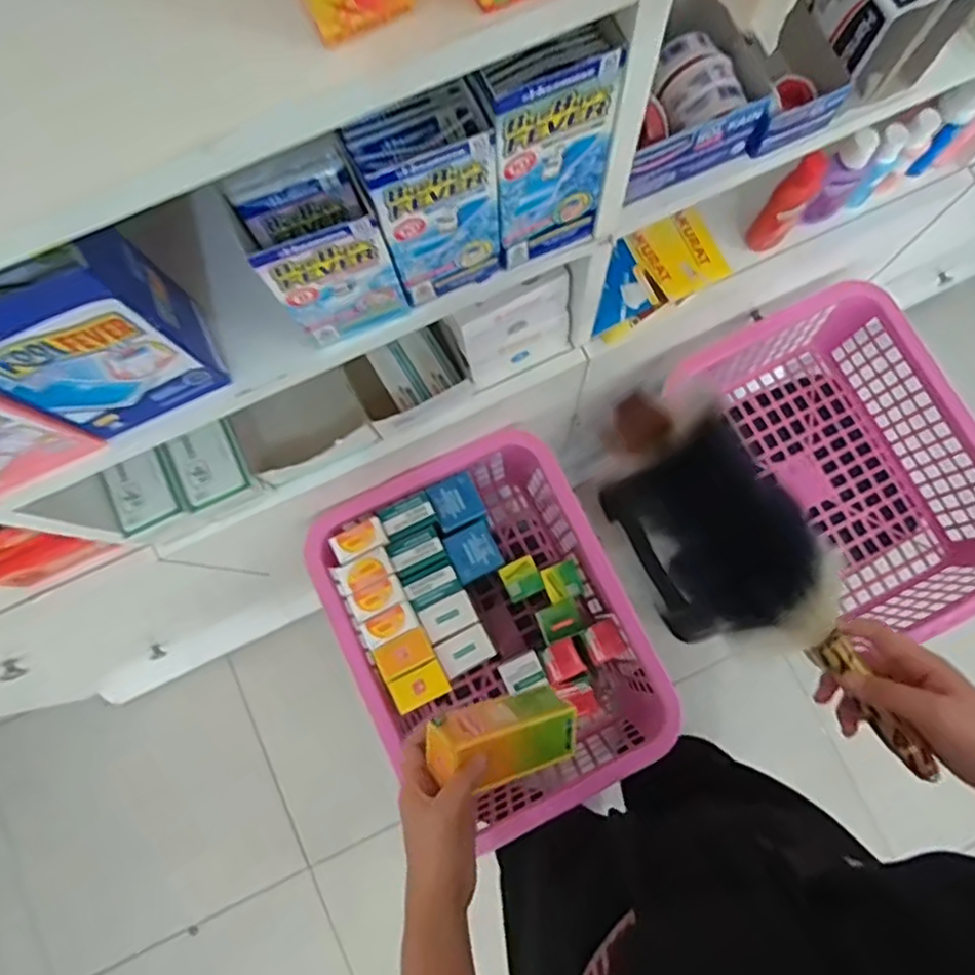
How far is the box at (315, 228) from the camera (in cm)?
43.0
